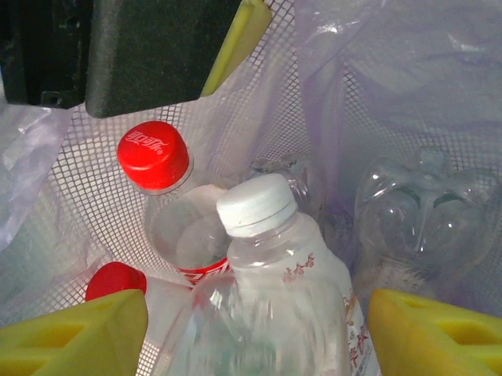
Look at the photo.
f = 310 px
From the camera's view, relative to the bottle seen at (x=278, y=240), the red cap seen at (x=152, y=153) is on the left.
Toward the red cap seen at (x=152, y=153), the bottle seen at (x=278, y=240) must move in the image in this vertical direction: up.
